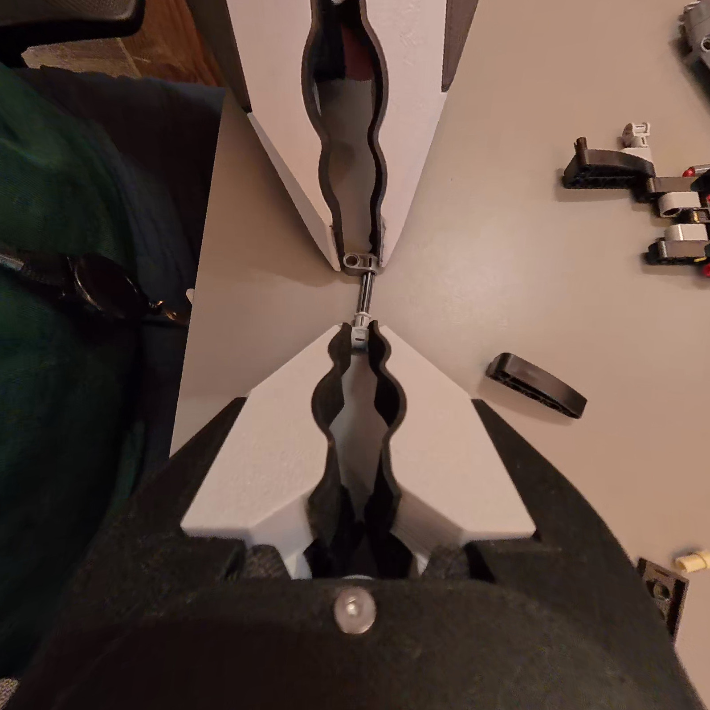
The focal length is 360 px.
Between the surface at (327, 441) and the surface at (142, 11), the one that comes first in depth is the surface at (327, 441).
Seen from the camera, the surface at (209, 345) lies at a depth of 15.7 centimeters.
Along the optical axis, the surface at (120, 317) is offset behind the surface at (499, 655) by 10.6 centimeters.
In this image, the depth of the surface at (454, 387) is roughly 9.8 centimeters.
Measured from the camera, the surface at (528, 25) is 19.8 centimeters away.
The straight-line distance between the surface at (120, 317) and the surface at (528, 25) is 25.7 centimeters.
